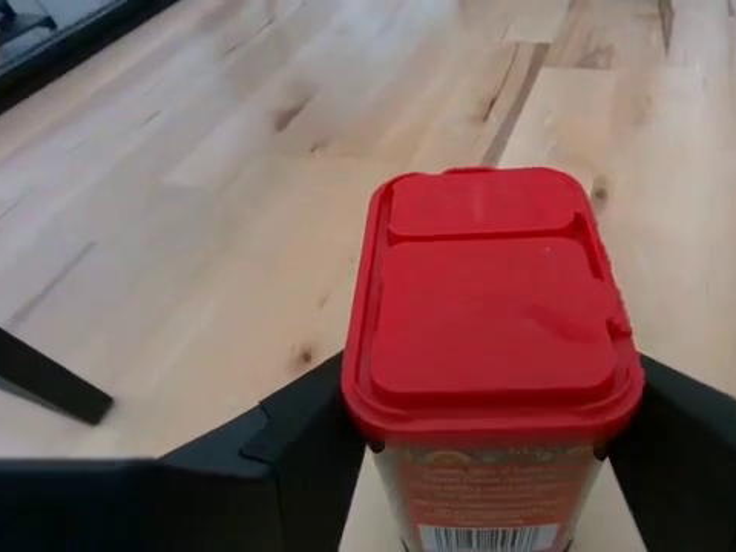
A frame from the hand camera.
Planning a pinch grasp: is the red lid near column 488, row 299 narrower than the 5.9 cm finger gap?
yep
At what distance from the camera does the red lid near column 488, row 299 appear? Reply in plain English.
The camera sees the red lid near column 488, row 299 at a depth of 0.082 m.
